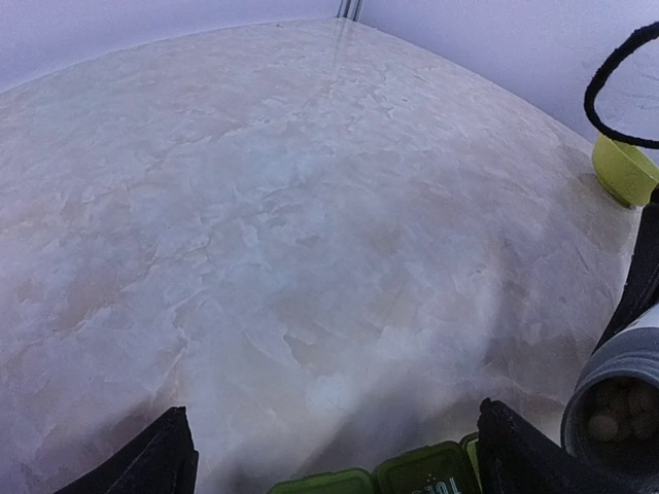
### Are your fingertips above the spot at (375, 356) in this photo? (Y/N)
N.

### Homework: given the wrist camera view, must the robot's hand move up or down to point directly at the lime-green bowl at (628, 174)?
Up.

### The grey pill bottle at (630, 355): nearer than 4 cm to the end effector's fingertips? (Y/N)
N.

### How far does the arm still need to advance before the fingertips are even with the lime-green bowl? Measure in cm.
~22.4 cm.

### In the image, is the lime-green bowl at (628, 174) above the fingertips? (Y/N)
Y.

